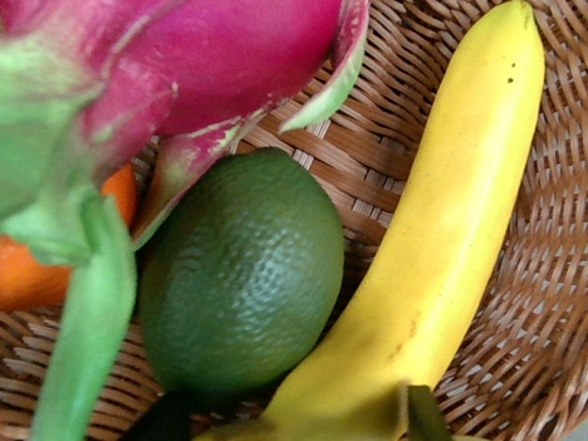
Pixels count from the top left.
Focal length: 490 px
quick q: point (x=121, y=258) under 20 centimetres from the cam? yep
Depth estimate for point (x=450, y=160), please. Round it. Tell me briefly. Depth: 17 centimetres.
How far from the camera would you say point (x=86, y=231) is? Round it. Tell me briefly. Maybe 9 centimetres.
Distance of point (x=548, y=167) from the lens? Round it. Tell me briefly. It's 19 centimetres away.
